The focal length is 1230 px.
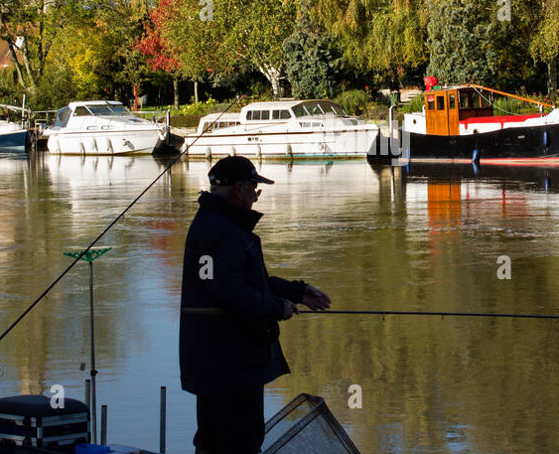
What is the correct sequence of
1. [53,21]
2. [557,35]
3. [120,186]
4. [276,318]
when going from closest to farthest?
[276,318], [120,186], [557,35], [53,21]

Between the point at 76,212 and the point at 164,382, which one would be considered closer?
the point at 164,382

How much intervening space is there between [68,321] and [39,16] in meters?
63.3

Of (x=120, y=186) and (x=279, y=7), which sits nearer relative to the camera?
(x=120, y=186)

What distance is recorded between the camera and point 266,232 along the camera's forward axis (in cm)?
2534

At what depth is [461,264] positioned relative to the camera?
19917 millimetres

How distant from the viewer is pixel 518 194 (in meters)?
33.3

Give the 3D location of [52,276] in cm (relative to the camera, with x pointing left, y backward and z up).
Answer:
(358, -1965, -78)

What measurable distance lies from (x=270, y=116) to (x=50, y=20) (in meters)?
28.5

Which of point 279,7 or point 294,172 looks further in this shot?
point 279,7

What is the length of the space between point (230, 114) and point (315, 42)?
6809 mm

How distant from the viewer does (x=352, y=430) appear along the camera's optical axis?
10.4 m

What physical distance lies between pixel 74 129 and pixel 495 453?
52938mm

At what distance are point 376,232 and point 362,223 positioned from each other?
2.04 metres

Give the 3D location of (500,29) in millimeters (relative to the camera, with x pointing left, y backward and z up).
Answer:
(-9426, -51502, 8419)

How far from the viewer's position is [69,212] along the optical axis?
30845 millimetres

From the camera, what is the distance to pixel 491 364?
12.8 metres

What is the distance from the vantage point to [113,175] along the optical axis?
152 ft

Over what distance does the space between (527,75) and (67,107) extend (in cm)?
2333

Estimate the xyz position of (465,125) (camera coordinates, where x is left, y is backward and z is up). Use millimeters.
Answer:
(-7043, -46076, 3843)

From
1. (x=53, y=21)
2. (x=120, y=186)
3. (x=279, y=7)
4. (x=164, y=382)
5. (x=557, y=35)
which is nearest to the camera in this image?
(x=164, y=382)

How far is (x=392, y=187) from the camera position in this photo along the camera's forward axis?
37.2 meters
